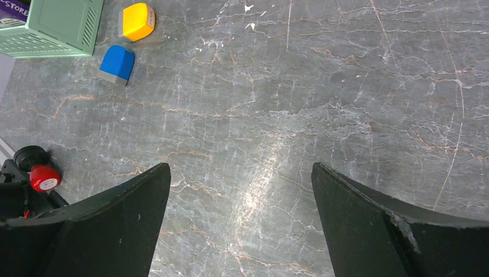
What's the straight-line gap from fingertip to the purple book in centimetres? 42.2
